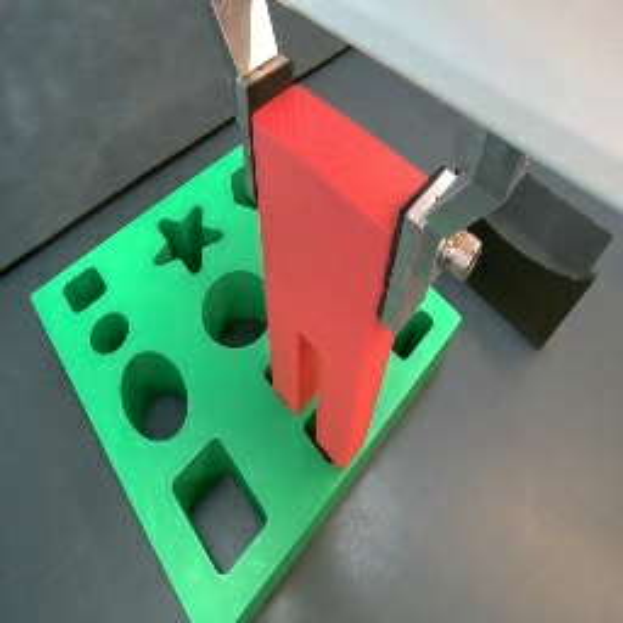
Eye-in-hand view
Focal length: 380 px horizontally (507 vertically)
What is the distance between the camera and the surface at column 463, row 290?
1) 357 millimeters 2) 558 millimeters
1
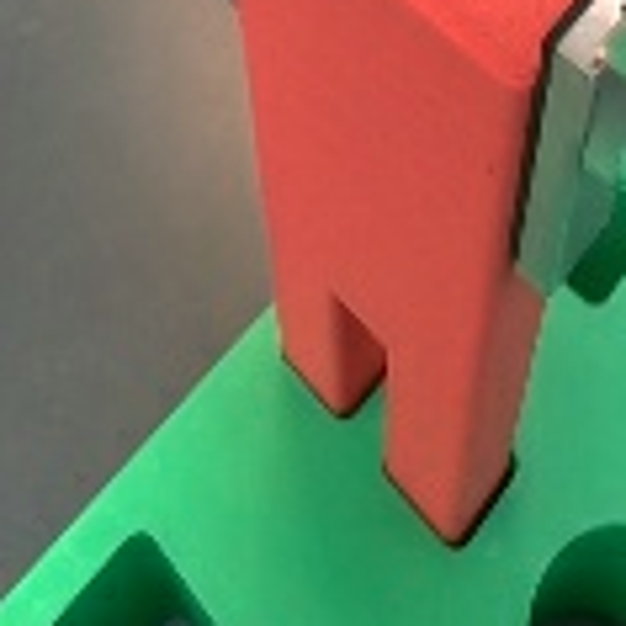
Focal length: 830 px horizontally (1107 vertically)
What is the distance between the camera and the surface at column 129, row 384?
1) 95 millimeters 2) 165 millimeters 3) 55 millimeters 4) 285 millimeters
4
